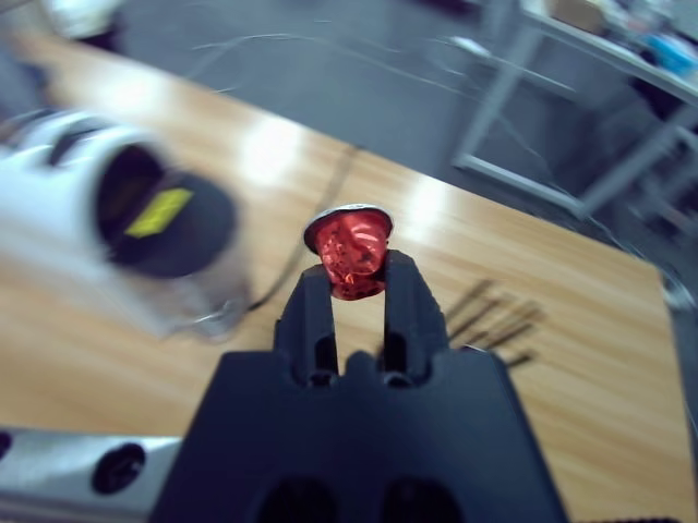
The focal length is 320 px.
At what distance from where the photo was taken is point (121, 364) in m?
0.340

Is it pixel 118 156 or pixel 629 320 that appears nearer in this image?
pixel 118 156

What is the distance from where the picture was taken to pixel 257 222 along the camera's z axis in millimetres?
461

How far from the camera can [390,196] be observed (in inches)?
21.11

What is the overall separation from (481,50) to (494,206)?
264.9cm

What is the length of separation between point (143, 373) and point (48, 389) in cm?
8.7

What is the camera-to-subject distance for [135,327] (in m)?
0.362

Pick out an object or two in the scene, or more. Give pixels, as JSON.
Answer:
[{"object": "red capsule", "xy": [349, 248]}]

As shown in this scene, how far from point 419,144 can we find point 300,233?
1.591 meters

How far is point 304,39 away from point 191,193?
239.7 centimetres

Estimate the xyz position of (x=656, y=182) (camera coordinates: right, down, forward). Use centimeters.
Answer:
(178.2, -56.8, 189.8)

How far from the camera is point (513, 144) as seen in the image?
79.94 inches

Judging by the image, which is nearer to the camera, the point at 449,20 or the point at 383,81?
the point at 383,81

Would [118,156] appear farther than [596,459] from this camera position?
No

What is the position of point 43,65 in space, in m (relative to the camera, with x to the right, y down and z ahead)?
(-0.540, -0.363, 0.525)

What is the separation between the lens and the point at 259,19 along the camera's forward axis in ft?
6.990

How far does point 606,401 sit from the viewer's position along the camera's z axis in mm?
437

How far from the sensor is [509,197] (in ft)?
5.780
